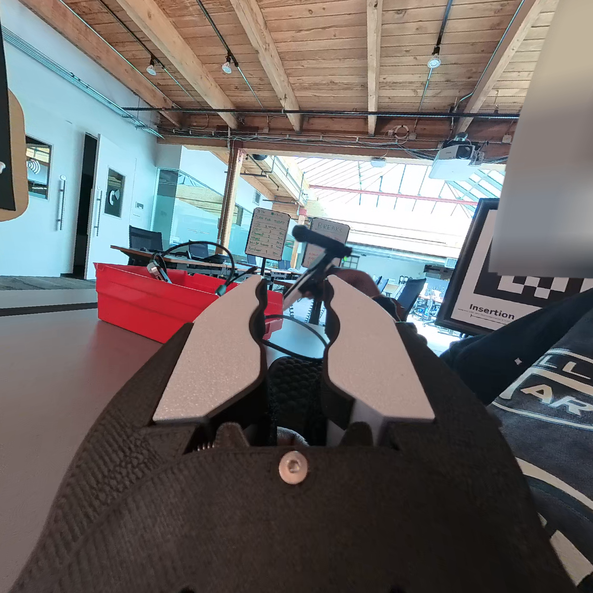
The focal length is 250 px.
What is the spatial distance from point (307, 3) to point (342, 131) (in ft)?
6.056

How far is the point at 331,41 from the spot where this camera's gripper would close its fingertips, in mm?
3938

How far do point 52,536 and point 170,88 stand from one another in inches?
232.25

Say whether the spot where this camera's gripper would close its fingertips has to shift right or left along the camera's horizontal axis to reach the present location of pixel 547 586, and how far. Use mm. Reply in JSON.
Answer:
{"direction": "right", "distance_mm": 40}

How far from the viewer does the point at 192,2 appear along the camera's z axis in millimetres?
2698

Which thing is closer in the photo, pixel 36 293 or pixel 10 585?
pixel 10 585

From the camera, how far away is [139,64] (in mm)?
3812

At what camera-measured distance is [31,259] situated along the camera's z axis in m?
3.698

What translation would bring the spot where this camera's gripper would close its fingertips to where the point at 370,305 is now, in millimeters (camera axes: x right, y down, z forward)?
(31, 13, -42)

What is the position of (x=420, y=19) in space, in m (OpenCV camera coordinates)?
(1.204, -2.681, 2.409)

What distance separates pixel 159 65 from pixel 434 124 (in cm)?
419.5

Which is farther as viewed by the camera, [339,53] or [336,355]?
[339,53]

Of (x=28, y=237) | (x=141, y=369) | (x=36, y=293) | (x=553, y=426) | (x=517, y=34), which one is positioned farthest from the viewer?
(x=28, y=237)

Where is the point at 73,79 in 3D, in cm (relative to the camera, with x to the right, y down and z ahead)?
(-310.2, -302.0, 346.8)

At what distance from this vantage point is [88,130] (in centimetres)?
401.9

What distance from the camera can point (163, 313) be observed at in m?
0.389

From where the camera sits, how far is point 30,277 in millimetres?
3627

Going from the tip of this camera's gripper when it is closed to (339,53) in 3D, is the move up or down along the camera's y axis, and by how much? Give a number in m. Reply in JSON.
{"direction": "up", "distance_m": 2.874}

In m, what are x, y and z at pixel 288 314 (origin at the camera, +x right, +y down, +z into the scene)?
(-0.138, 0.288, 4.037)

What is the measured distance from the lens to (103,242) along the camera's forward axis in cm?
446.6

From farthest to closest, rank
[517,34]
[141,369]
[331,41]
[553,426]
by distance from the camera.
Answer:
[331,41]
[517,34]
[553,426]
[141,369]

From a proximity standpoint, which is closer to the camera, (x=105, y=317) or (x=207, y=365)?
(x=207, y=365)

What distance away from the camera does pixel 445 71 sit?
290.4 cm

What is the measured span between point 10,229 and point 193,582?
5.288 m

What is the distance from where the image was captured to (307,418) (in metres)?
0.244

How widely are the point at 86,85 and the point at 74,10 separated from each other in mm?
754

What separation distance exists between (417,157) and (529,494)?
4.748m
